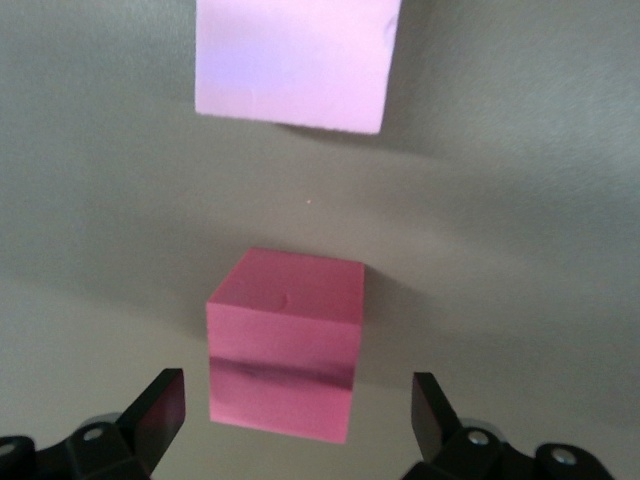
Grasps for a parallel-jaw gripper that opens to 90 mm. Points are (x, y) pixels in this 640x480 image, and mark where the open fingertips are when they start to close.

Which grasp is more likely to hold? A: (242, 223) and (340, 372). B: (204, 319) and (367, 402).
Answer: B

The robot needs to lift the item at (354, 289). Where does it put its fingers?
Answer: [[203, 314], [386, 360]]

